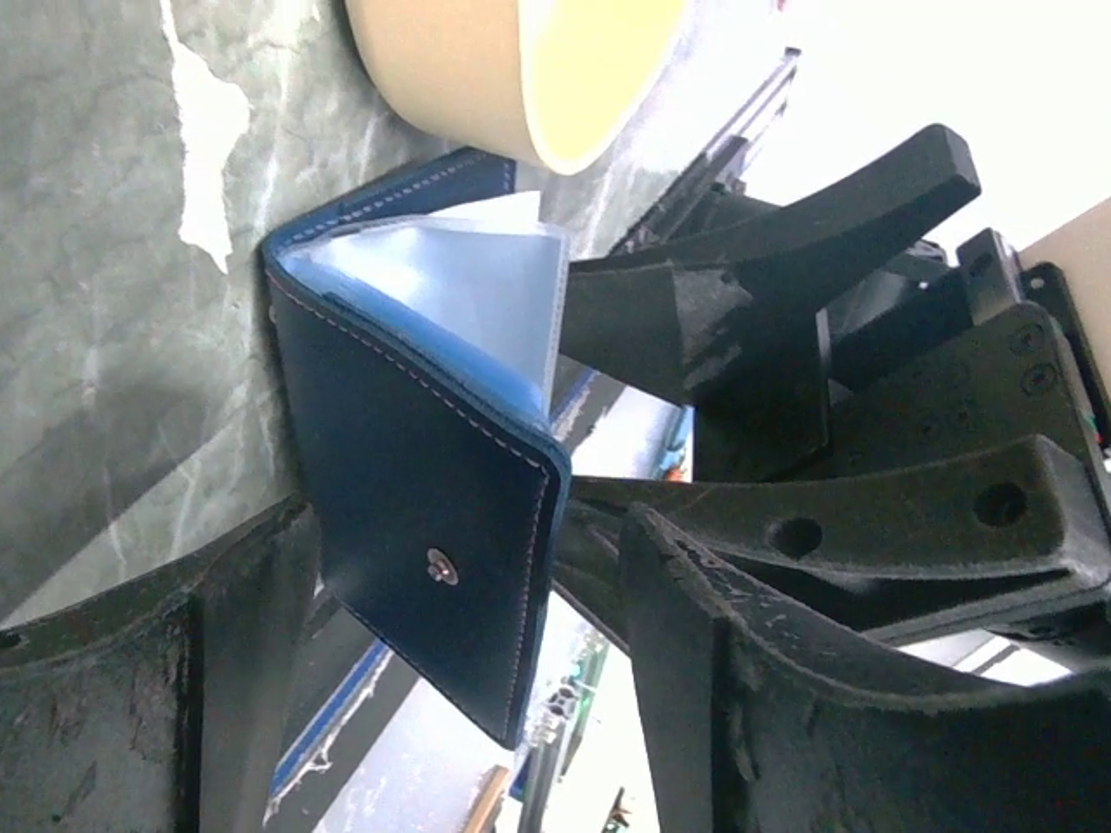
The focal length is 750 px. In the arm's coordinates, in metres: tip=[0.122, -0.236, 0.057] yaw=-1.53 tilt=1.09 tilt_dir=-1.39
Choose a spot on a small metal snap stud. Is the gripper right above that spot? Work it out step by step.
Small metal snap stud: pixel (438, 563)
Going straight down, the gripper lands at: (353, 460)
Gap right in the image ≈ -0.006 m (as if seen from straight overhead; perspective puts the point's pixel right of the landing spot)
Gap up in the image ≈ -0.014 m
Image right, in the arm's axes = (cos(yaw), sin(yaw)) = (cos(-1.53), sin(-1.53)) = (0.041, -0.999)
Image up, in the arm's axes = (-sin(yaw), cos(yaw)) = (0.999, 0.041)
Move = gap right * image right + gap up * image up = -0.006 * (0.041, -0.999) + (-0.014) * (0.999, 0.041) = (-0.014, 0.005) m
New position = tip + move = (0.122, -0.236) + (-0.014, 0.005) = (0.108, -0.231) m
Length of the move = sqrt((-0.014)^2 + 0.005^2) = 0.015 m
Lined up (within 0.02 m)? 0.015 < 0.02, so yes
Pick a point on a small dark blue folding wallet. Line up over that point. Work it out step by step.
Small dark blue folding wallet: pixel (433, 469)
Going straight down, the gripper lands at: (353, 460)
Gap right in the image ≈ -0.004 m
Gap up in the image ≈ 0.012 m
Image right, in the arm's axes = (cos(yaw), sin(yaw)) = (cos(-1.53), sin(-1.53)) = (0.041, -0.999)
Image up, in the arm's axes = (-sin(yaw), cos(yaw)) = (0.999, 0.041)
Move = gap right * image right + gap up * image up = -0.004 * (0.041, -0.999) + 0.012 * (0.999, 0.041) = (0.012, 0.004) m
New position = tip + move = (0.122, -0.236) + (0.012, 0.004) = (0.134, -0.232) m
Length of the move = sqrt(0.012^2 + 0.004^2) = 0.013 m
Lined up before moving (within 0.02 m)? 0.013 < 0.02, so yes
